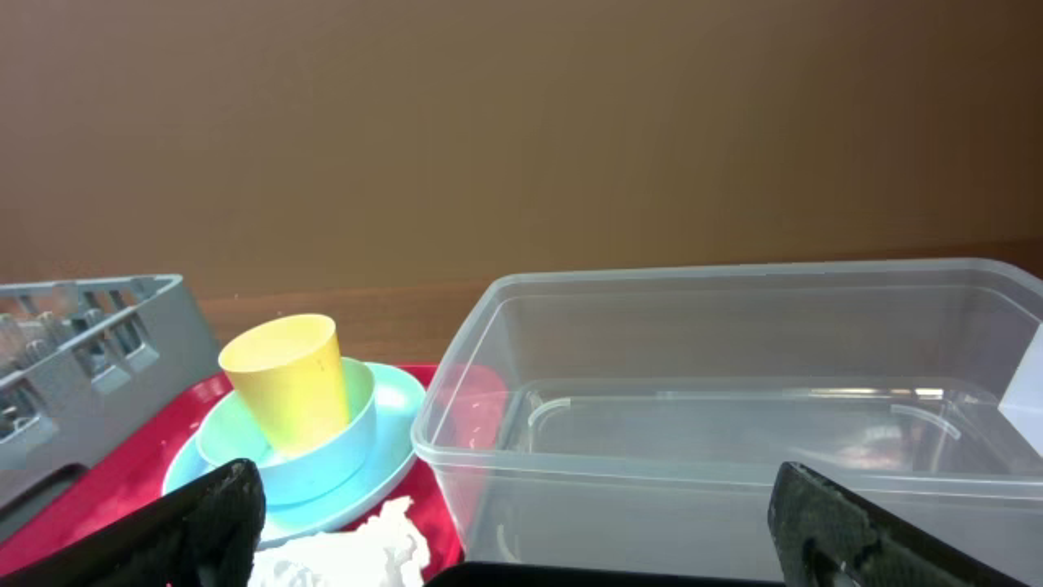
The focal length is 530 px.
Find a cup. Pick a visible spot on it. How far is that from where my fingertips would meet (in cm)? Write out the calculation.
Where the fingertips would meet: at (515, 486), depth ≈ 9.5 cm
Cup: at (281, 359), depth ≈ 35.5 cm
Ahead = object depth - fingertip depth = 35.5 - 9.5 = 26.0 cm
Right of the fingertips ≈ -15.8 cm
Down from the fingertips ≈ 1.1 cm
Distance = sqrt(ahead^2 + right^2 + down^2) = sqrt(26.0^2 + (-15.8)^2 + 1.1^2) = 30.4 cm
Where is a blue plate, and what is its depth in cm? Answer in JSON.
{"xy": [320, 514], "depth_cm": 32.2}
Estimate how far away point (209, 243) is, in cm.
67.9
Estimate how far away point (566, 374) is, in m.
0.40
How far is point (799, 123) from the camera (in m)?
0.52
